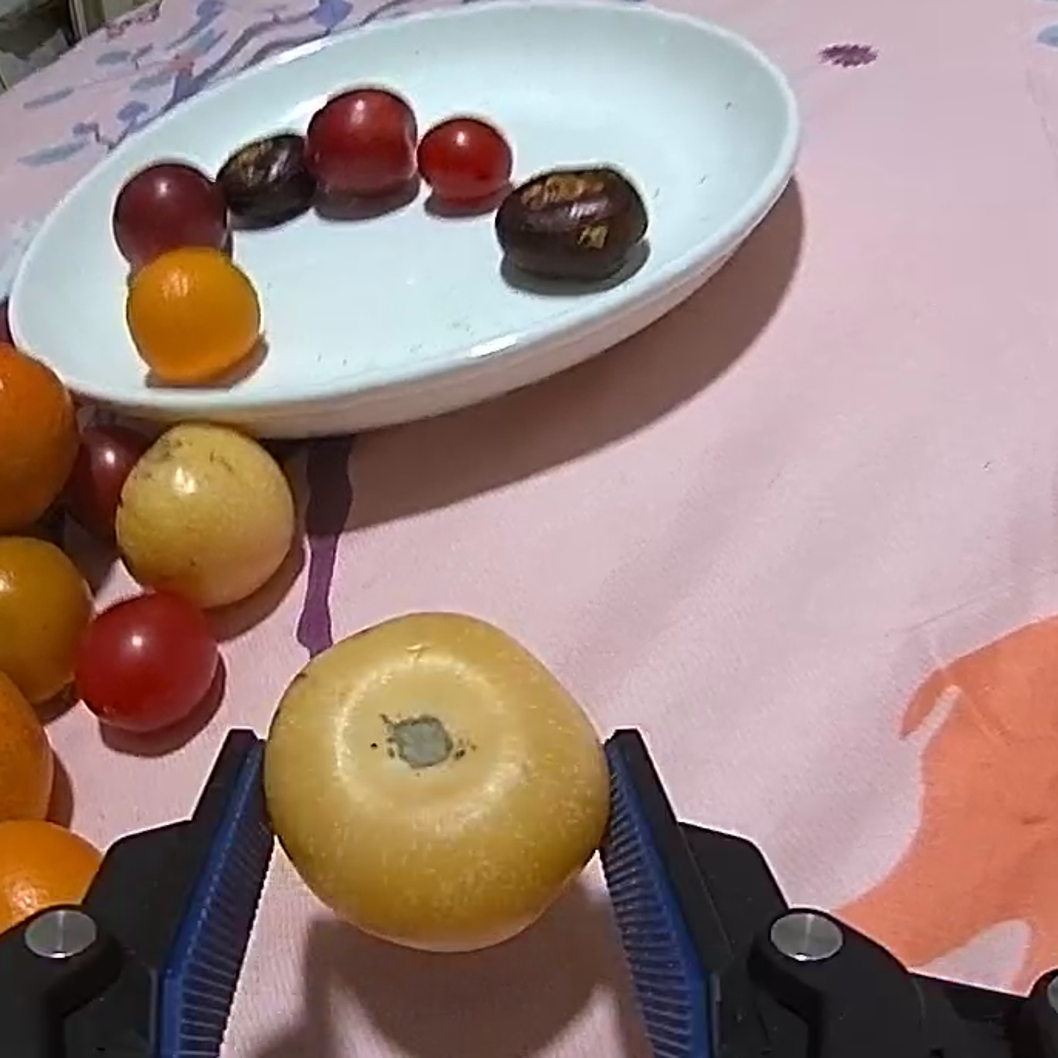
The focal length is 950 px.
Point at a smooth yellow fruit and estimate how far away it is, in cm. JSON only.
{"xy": [435, 784], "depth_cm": 10.5}
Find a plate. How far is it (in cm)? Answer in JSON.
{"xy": [394, 316], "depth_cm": 26.3}
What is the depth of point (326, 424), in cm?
21.2
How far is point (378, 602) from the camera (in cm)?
20.3
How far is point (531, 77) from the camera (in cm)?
34.9
